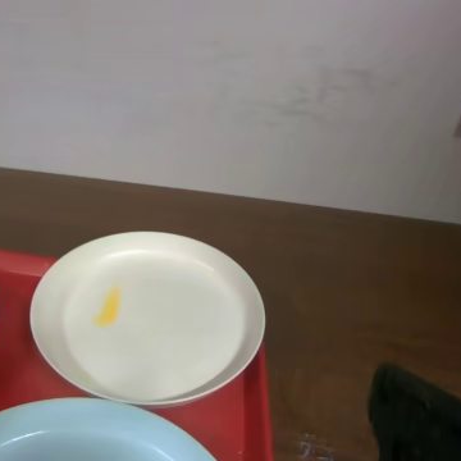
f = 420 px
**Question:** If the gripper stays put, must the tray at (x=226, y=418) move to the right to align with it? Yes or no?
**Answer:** no

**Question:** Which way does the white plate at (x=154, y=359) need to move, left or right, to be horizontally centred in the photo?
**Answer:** right

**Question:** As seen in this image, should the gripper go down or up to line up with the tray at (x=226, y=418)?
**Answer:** down

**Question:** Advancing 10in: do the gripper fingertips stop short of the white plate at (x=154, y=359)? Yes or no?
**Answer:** no

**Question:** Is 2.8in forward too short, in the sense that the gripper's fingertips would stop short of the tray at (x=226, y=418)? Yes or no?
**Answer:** yes

